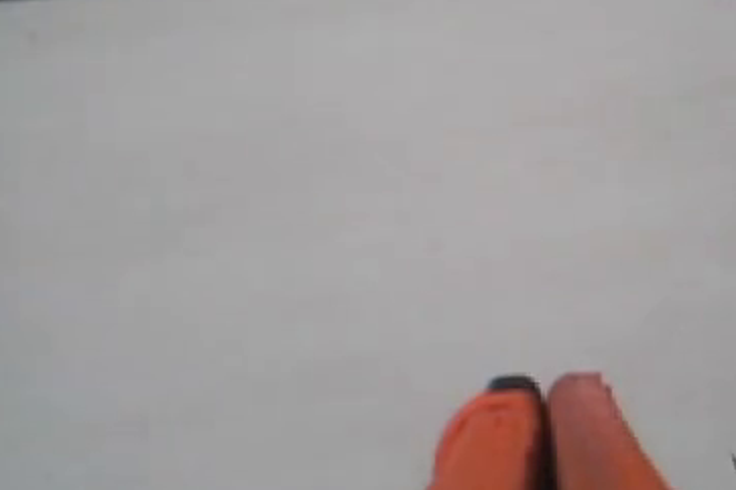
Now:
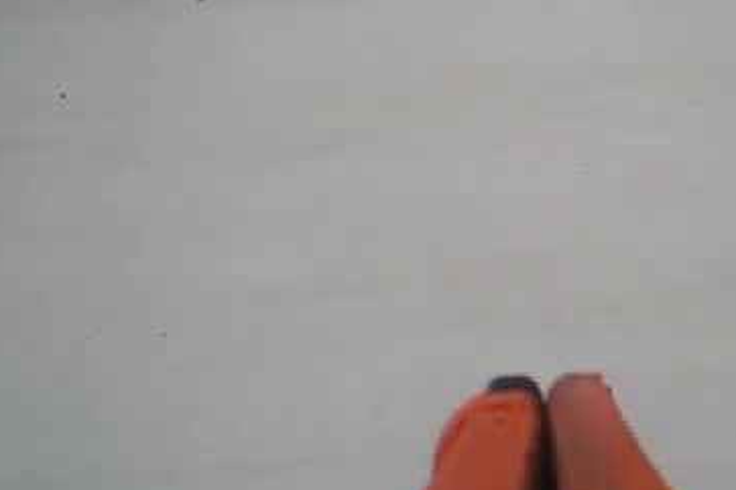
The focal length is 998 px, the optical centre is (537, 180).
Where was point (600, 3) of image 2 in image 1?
[447, 32]
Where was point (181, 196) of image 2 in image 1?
[43, 294]
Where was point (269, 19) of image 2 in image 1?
[113, 59]
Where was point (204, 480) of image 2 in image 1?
out of view
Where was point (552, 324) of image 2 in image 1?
[407, 426]
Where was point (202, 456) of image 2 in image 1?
out of view
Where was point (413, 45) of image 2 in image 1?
[264, 92]
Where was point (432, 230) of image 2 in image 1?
[293, 324]
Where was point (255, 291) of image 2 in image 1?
[127, 406]
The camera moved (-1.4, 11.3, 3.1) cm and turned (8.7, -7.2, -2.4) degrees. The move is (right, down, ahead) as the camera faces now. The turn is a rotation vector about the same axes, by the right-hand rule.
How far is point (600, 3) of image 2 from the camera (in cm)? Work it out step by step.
In image 1: (447, 32)
Lens distortion: small
Corrected for the turn = (447, 32) rotated by (-8.7, 7.2, 2.4) degrees = (576, 184)
Shift in y = 184 − 3 = 181 px
Pixels from centre = 184 − 180 = 4 px
Depth = (focal length × move down − pixels from centre × move ahead) ÷ shift = (998 × 11.3 − 4 × 3.1) ÷ 181 = (11277.4 − 12.4) ÷ 181 = 11265 ÷ 181 = 62.2 cm
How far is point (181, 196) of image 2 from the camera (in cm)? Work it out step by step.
In image 1: (43, 294)
Lens distortion: small
Corrected for the turn = (43, 294) rotated by (-8.7, 7.2, 2.4) degrees = (173, 423)
Shift in y = 423 − 196 = 227 px
Pixels from centre = 423 − 180 = 243 px
Depth = (focal length × move down − pixels from centre × move ahead) ÷ shift = (998 × 11.3 − 243 × 3.1) ÷ 227 = (11277.4 − 753.3) ÷ 227 = 10524.1 ÷ 227 = 46.4 cm
